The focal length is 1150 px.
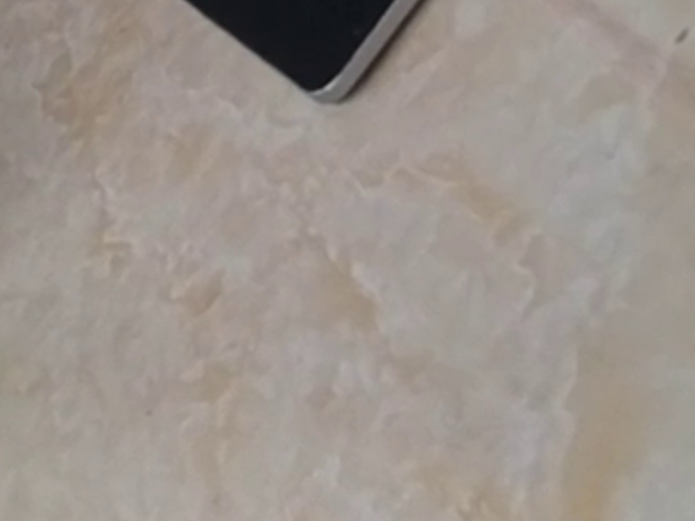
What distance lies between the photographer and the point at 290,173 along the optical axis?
0.405m

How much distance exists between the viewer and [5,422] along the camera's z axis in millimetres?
462

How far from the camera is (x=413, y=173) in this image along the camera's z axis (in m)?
0.365

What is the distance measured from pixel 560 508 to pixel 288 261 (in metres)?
0.141

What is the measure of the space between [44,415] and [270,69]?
0.163 meters

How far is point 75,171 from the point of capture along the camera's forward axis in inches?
19.93

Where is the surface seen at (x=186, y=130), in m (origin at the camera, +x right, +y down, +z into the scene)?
(-0.064, -0.052, 0.459)

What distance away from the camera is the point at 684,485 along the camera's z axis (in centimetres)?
26.4

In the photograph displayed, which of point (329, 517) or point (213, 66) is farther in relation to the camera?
point (213, 66)

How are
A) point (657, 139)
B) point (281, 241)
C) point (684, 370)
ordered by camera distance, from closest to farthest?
point (684, 370)
point (657, 139)
point (281, 241)

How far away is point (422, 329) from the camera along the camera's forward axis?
33.6 cm

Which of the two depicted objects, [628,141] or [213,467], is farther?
[213,467]

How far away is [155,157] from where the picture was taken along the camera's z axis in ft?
1.530

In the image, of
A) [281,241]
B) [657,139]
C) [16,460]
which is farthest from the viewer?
[16,460]

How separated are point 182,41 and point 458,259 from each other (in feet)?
0.678

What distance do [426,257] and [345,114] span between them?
75 mm

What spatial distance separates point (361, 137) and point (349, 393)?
0.092 meters

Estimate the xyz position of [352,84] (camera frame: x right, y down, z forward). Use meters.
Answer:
(0.002, -0.061, 0.401)

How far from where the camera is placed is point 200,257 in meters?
0.419

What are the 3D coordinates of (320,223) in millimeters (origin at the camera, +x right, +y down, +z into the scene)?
(-9, -12, 384)

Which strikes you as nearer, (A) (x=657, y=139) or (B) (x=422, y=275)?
(A) (x=657, y=139)

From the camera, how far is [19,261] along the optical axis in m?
0.507

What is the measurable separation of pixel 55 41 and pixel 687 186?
375 millimetres
